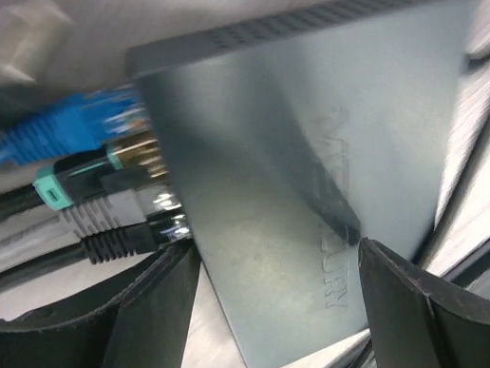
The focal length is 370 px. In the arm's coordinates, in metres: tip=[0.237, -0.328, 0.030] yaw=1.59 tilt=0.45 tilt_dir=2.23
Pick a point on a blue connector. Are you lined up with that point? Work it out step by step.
Blue connector: at (80, 123)
Where the gripper would land: (278, 242)
Error right in the picture ≈ -0.057 m
Error up in the picture ≈ 0.059 m
Picture right, in the arm's axes = (cos(yaw), sin(yaw)) = (cos(1.59), sin(1.59)) = (-0.019, 1.000)
Picture up, in the arm's axes = (-sin(yaw), cos(yaw)) = (-1.000, -0.019)
Move = error right × picture right + error up × picture up = -0.057 × (-0.019, 1.000) + 0.059 × (-1.000, -0.019) = (-0.058, -0.058) m
Goal = tip + move = (0.237, -0.328) + (-0.058, -0.058) = (0.179, -0.386) m
Distance to move = √((-0.058)² + (-0.058)²) = 0.082 m
Lined up (within 0.02 m)? 0.082 ≥ 0.02, so no
